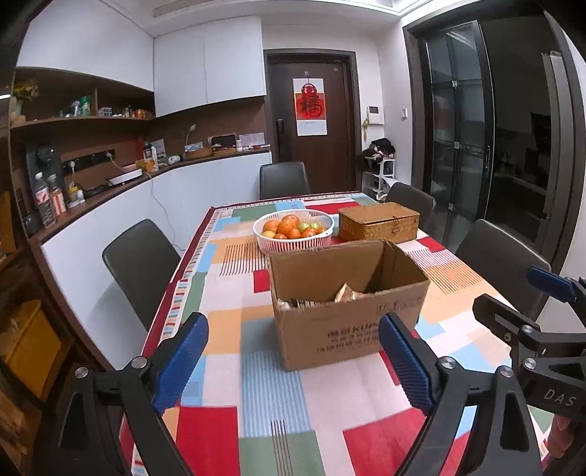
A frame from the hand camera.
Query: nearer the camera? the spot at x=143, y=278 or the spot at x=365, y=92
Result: spot at x=143, y=278
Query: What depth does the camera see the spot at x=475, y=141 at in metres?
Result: 1.15
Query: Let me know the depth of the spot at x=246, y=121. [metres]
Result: 2.06
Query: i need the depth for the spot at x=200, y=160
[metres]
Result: 1.89
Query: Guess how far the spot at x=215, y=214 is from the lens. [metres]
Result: 1.15
